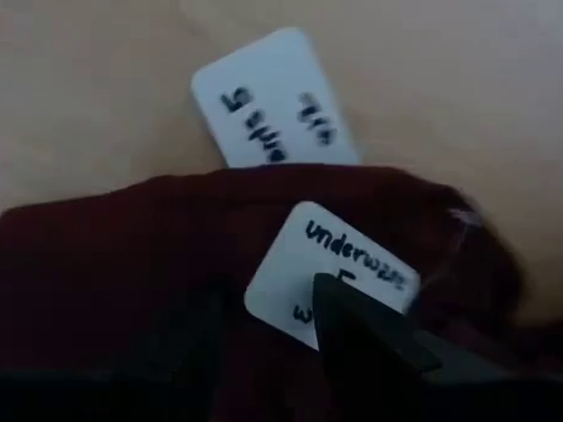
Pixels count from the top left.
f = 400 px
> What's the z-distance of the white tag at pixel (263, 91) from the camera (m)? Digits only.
0.113
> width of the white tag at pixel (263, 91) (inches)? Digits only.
1.4
